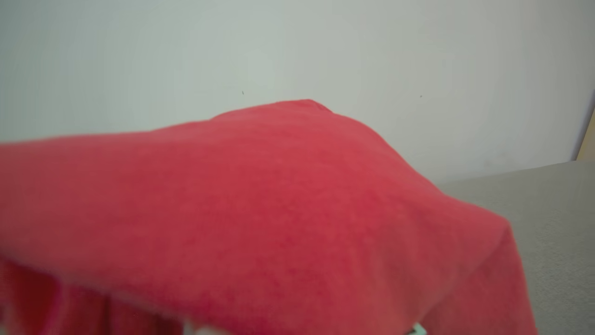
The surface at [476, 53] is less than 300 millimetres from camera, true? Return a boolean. false
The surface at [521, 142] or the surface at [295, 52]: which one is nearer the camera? surface at [295, 52]
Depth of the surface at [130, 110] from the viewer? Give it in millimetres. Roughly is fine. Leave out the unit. 568
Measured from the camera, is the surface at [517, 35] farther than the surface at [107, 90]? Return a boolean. true
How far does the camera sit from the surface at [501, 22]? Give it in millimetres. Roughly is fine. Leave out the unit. 666
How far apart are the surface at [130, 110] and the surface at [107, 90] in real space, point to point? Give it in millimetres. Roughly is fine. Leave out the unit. 67
